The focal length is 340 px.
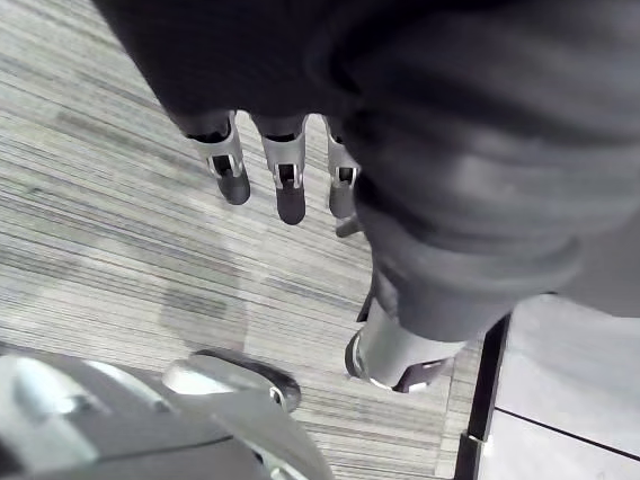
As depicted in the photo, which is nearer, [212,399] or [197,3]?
[197,3]

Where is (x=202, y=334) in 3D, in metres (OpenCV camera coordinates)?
(-0.196, 0.158, 0.569)

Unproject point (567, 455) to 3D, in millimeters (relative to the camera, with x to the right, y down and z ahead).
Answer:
(447, 390, 578)

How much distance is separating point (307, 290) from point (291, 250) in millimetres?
81

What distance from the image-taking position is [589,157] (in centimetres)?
5.1

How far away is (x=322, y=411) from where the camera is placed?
0.638m

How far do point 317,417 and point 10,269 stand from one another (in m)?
0.537

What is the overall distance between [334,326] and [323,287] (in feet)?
0.258

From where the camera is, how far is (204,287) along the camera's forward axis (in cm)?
57.6

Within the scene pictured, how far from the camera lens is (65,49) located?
0.536m

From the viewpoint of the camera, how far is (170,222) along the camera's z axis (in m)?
0.567

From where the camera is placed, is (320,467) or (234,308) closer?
(320,467)

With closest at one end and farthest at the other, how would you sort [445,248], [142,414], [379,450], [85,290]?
[445,248] < [142,414] < [85,290] < [379,450]

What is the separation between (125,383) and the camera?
137 millimetres

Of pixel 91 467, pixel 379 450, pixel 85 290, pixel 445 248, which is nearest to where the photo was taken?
pixel 445 248

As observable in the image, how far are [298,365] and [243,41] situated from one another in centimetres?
62.1

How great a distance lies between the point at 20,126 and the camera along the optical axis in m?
0.506

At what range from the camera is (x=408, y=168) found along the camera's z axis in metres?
0.061

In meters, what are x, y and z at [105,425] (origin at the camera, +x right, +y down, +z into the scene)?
(-0.069, 0.060, 0.109)

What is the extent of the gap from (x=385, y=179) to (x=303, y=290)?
1.928 feet

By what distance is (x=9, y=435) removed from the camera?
0.099 metres

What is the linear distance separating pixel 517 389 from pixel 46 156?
94.9 cm

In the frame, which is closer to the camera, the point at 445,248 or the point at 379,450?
the point at 445,248
